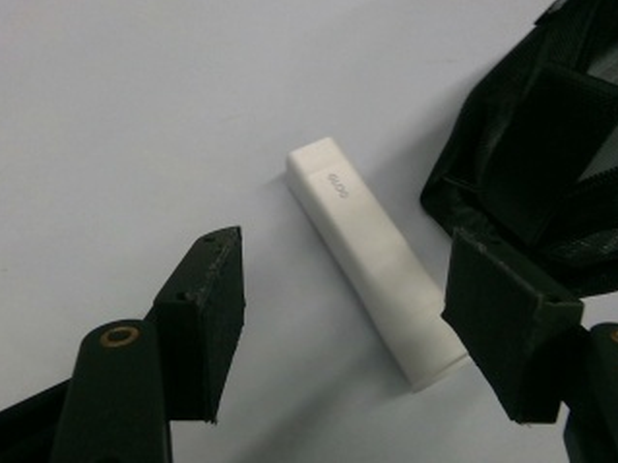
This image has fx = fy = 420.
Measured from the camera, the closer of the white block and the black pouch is the black pouch.
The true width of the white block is 0.9 inches.
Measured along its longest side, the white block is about 3.5 inches.
